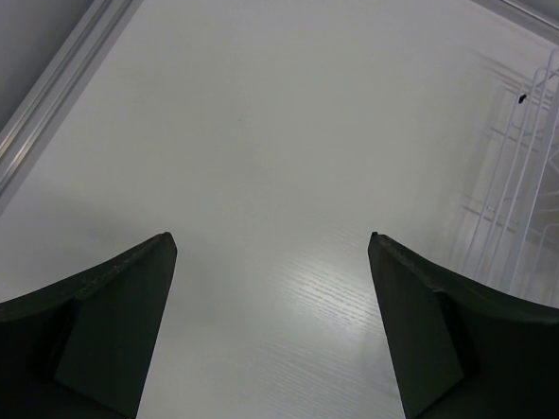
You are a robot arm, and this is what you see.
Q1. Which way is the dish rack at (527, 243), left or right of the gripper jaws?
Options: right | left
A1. right

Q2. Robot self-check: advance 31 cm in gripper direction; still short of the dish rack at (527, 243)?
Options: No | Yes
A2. No

